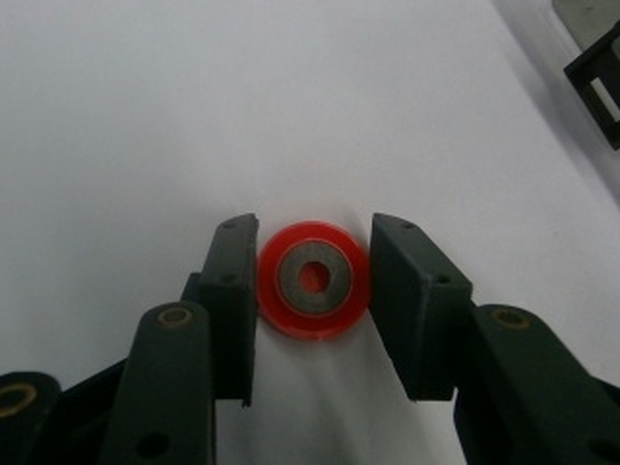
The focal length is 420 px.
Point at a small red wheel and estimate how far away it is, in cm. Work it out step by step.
Position in the image: (312, 262)
Opposite edges: (313, 221), (313, 340)
Size in pixels = 340 − 221 = 119 px
Physical size ≈ 2.5 cm
Distance from the camera = focal length × physical size ÷ size in pixels = 420 × 2.5 ÷ 119 = 8.8 cm
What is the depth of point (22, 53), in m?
0.130
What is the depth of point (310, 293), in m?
0.088
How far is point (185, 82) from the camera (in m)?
0.126
